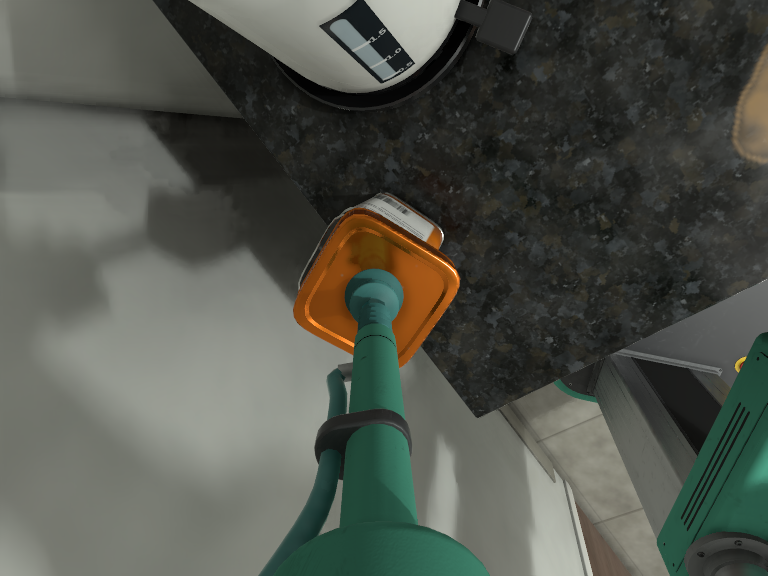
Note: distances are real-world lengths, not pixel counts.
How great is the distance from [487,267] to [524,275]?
3.3 cm

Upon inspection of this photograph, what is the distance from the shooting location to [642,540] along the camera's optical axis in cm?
149.2

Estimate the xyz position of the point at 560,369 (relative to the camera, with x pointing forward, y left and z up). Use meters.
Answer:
(0.388, -0.165, -0.076)

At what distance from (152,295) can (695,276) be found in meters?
0.581

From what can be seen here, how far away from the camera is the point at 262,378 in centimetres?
60.1

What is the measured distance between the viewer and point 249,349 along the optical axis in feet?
2.007

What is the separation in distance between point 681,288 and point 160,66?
763 mm

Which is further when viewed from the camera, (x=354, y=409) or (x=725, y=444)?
(x=725, y=444)

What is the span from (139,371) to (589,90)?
0.511m

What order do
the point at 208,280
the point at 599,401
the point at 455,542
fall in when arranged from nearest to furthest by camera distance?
the point at 455,542 → the point at 208,280 → the point at 599,401

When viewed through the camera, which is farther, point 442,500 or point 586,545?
point 586,545

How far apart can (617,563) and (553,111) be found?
1764 millimetres

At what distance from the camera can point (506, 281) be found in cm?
37.2

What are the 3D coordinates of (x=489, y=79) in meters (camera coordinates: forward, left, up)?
(0.323, -0.082, 0.162)

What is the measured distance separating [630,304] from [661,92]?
6.51 inches

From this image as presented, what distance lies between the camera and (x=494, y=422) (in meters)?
1.257

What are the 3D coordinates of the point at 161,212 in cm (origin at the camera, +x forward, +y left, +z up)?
(62.2, 33.4, 11.3)

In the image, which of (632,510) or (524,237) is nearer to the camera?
(524,237)

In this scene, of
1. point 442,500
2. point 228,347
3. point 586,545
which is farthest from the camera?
point 586,545

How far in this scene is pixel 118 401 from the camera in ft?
1.394

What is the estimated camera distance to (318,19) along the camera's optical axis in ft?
0.609

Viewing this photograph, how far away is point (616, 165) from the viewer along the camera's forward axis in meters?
0.323

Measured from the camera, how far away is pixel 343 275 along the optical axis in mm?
227
